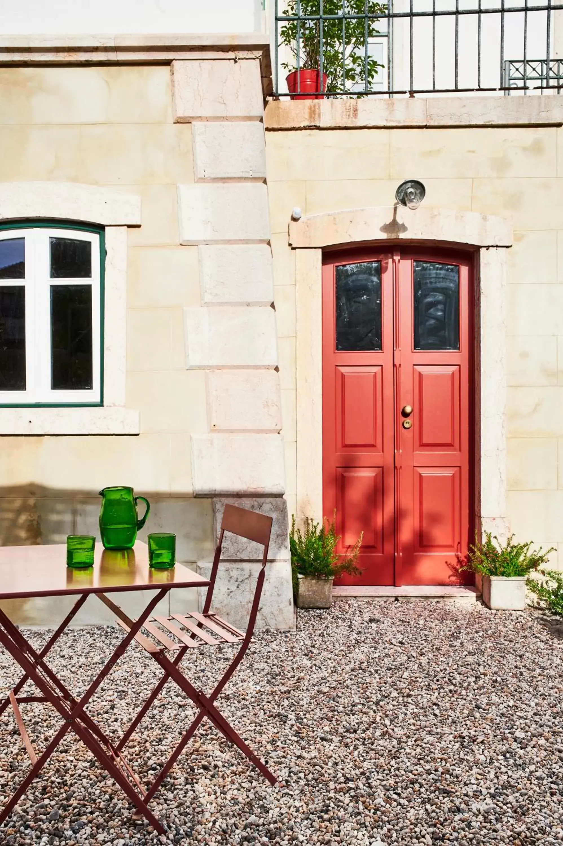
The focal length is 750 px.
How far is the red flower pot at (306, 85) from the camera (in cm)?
585.9
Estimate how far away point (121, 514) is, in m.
2.637
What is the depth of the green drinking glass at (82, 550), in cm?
238.9
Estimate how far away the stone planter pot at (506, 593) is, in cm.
534.4
